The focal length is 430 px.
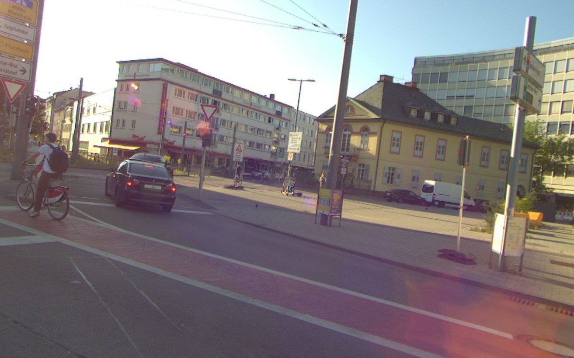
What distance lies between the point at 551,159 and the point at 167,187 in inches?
2608

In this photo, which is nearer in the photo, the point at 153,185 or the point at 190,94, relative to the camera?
the point at 153,185

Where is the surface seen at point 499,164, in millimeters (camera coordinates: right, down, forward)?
(27787, -1899, 60718)

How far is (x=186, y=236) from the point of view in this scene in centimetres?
943

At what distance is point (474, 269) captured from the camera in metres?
10.5

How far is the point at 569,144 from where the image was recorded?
210 feet

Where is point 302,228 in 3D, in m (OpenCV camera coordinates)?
(0.45, 1.51, 13.66)

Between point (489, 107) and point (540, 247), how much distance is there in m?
72.9

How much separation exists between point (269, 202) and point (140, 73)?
4991 cm

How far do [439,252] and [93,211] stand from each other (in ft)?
29.8

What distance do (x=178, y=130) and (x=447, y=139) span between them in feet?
128

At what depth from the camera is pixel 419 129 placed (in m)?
54.6

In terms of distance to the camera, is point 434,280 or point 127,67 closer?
point 434,280

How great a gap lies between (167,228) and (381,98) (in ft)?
161

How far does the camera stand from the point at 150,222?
10544mm

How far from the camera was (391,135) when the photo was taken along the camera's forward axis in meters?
52.9

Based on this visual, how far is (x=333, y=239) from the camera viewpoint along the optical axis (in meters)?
12.3

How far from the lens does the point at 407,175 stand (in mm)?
54326

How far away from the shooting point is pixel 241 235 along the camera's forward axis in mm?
10799

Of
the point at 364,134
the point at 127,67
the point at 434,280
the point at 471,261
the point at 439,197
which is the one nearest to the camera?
the point at 434,280

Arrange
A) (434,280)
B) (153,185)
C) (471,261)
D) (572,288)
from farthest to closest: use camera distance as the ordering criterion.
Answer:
(153,185)
(471,261)
(572,288)
(434,280)

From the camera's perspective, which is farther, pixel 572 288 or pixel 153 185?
pixel 153 185

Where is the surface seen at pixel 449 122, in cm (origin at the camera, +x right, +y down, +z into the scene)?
(2055, -695, 5801)
